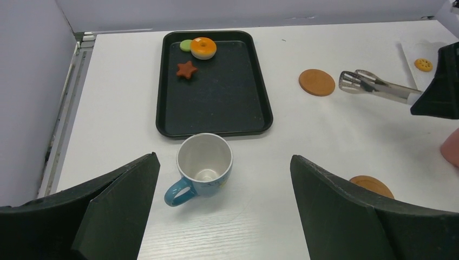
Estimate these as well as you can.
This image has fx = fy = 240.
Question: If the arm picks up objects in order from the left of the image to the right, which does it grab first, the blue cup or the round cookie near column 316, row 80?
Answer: the blue cup

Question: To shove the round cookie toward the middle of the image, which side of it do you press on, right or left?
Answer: right

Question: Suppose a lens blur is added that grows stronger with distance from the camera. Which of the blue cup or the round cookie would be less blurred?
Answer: the blue cup

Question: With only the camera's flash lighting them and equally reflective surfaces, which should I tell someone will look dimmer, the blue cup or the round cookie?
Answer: the round cookie

